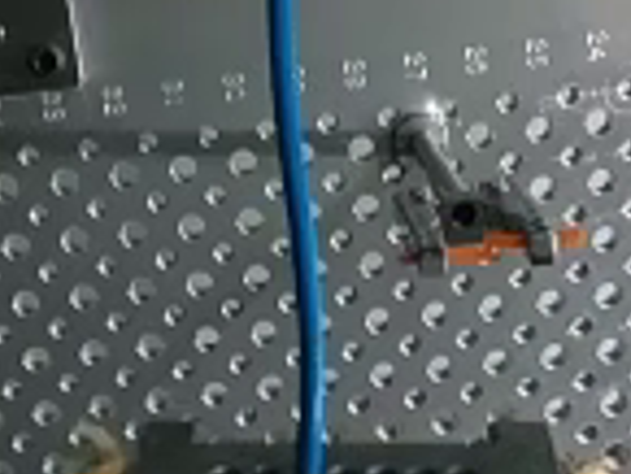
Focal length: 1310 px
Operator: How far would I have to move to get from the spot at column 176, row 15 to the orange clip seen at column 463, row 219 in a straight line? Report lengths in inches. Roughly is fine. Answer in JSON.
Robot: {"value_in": 6}
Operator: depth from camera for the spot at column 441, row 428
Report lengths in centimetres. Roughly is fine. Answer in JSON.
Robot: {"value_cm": 46}
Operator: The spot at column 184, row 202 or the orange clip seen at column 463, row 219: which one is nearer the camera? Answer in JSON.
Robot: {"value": "orange clip seen at column 463, row 219"}
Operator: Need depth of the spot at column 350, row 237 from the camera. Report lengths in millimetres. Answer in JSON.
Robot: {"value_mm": 446}
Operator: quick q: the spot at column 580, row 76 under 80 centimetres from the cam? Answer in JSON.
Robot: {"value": true}
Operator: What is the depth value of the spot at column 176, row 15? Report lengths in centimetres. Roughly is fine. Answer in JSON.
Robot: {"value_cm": 43}
